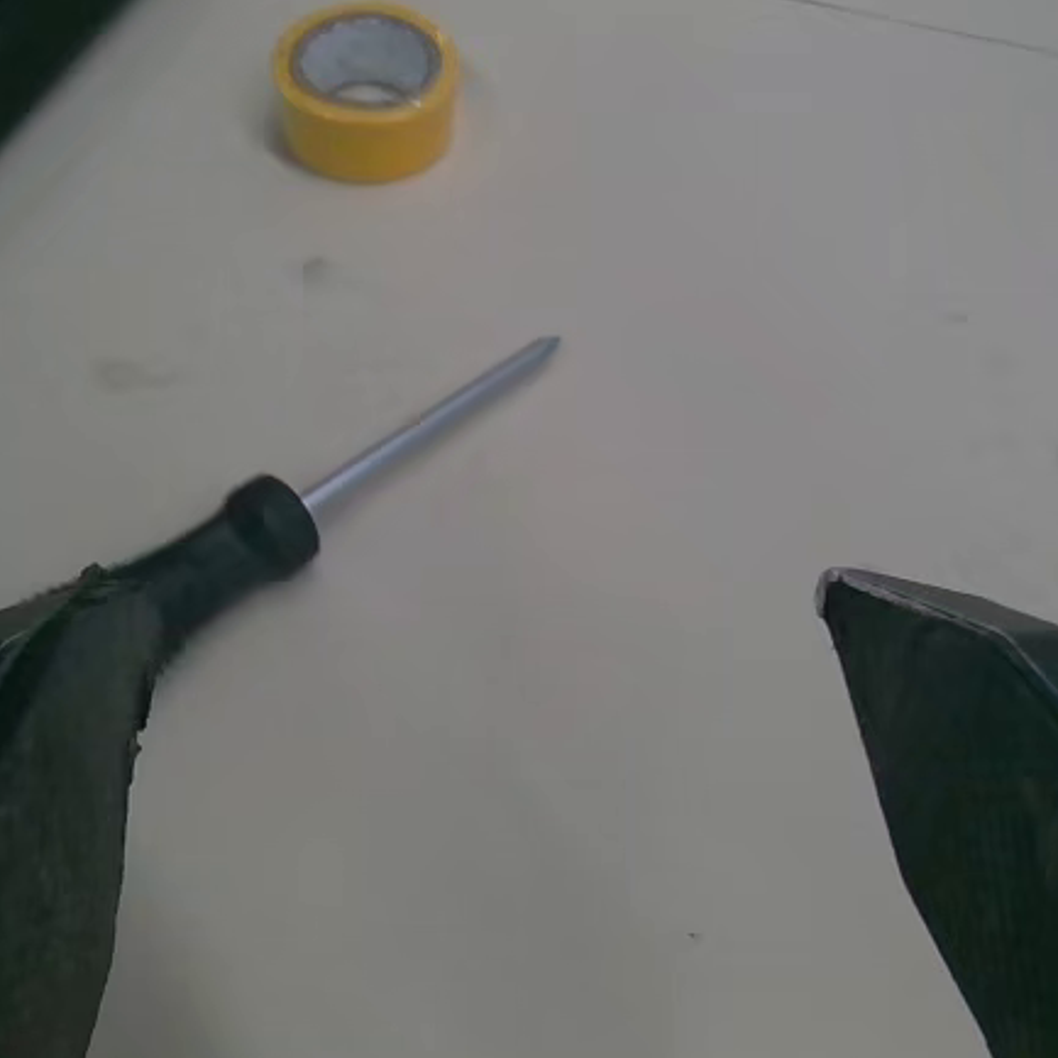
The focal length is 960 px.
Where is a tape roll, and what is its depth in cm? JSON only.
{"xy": [362, 72], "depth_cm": 27.3}
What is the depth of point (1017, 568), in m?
0.205
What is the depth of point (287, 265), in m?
0.246
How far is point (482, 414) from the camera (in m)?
0.221
